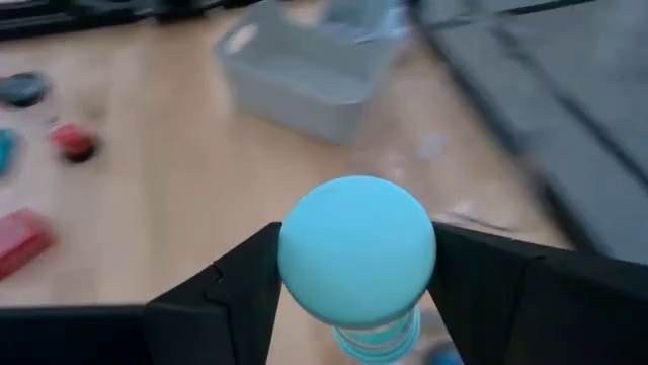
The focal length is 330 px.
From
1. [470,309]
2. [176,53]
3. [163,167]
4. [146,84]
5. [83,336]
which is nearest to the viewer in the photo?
[83,336]

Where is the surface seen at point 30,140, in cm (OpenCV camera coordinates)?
(-36.7, -5.2, 41.2)

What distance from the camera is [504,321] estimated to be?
0.07 m

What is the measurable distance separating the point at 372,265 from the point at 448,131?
0.39 m

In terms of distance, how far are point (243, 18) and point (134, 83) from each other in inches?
7.36

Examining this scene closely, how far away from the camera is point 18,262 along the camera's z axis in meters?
0.32

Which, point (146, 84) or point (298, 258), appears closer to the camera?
point (298, 258)

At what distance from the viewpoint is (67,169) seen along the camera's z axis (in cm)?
39.0

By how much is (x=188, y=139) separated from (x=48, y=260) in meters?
0.19

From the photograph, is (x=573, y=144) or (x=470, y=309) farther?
(x=573, y=144)

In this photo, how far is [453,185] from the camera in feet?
1.27

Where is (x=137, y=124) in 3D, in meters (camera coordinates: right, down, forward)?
(-0.242, -0.075, 0.429)

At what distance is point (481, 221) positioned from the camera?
14.36 inches

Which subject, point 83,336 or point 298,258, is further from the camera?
point 298,258

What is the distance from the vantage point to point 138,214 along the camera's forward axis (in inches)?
14.25

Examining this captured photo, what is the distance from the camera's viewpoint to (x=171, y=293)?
0.06 m

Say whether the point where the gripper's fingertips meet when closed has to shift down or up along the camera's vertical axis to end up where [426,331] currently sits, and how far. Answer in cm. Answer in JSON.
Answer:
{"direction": "down", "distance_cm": 12.0}

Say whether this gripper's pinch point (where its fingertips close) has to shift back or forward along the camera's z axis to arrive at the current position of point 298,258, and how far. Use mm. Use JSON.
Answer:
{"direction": "back", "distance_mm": 21}

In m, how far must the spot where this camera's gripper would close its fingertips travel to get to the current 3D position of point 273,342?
0.23

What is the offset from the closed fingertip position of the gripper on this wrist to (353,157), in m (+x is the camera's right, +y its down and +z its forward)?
(0.028, -0.048, 0.298)

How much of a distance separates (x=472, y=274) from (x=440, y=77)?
0.46m

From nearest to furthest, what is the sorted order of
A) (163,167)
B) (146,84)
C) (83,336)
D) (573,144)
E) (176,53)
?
1. (83,336)
2. (163,167)
3. (573,144)
4. (146,84)
5. (176,53)

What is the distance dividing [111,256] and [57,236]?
67mm

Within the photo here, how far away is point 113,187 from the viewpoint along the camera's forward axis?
37.9cm

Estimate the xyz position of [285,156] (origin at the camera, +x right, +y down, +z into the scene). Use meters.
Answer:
(-0.046, -0.031, 0.406)

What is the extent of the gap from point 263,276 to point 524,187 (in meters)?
0.40

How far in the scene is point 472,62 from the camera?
1.618 ft
